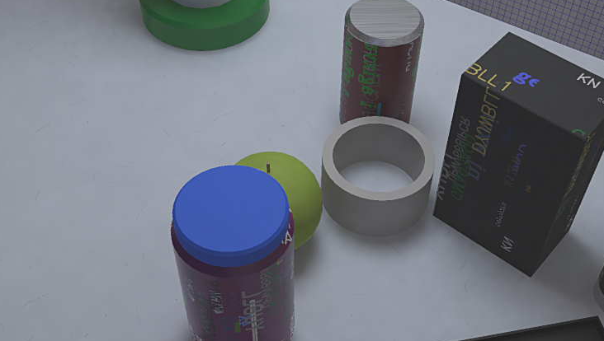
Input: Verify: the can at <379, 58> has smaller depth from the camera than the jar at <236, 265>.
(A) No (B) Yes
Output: (A) No
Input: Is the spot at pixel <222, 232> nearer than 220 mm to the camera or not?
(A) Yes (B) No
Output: (B) No
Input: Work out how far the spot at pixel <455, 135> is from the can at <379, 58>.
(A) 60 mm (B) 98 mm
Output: (B) 98 mm
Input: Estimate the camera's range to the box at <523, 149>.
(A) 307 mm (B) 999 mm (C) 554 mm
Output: (C) 554 mm
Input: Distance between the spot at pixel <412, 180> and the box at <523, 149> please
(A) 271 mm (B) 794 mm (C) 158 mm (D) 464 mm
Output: (C) 158 mm
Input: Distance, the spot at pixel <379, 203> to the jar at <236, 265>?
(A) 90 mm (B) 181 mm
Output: (B) 181 mm
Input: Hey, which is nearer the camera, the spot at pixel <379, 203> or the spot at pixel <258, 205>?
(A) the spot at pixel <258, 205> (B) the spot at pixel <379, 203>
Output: (A) the spot at pixel <258, 205>
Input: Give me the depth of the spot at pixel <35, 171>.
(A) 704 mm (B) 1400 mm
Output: (A) 704 mm
